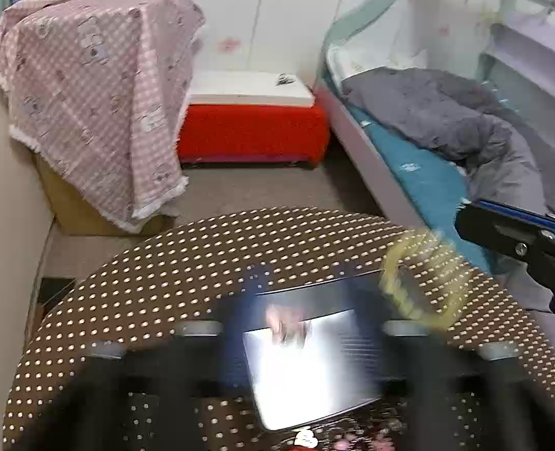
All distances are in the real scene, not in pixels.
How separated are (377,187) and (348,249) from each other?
0.837 meters

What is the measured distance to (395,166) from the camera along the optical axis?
1.007 metres

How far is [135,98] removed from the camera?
715 mm

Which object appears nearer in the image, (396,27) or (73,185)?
(73,185)

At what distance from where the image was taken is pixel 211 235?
0.324 meters

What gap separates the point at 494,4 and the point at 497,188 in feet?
5.064

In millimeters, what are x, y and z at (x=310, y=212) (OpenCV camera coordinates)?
(38, -15, 367)

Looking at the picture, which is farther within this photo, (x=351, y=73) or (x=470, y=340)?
(x=351, y=73)

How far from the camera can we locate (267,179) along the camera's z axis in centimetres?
150.3

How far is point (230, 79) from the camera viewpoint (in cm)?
137.3

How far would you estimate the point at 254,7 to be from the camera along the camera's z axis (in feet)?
4.052

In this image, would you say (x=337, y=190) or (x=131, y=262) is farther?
(x=337, y=190)

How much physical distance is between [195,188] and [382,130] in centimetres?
83.4

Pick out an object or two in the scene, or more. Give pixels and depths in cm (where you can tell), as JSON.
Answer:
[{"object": "pink checked cloth", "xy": [105, 88], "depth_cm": 70.1}, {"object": "bracelet", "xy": [423, 283]}, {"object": "box lid", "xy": [310, 375]}, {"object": "brown polka-dot cloth", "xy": [156, 283], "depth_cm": 27.4}, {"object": "grey blanket", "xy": [454, 129], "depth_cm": 100.9}]

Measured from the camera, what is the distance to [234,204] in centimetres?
135.9

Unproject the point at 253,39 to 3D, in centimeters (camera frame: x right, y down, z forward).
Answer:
(-13.4, -90.0, 135.7)

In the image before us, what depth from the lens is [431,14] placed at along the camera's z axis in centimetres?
133.9

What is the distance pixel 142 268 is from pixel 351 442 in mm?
233
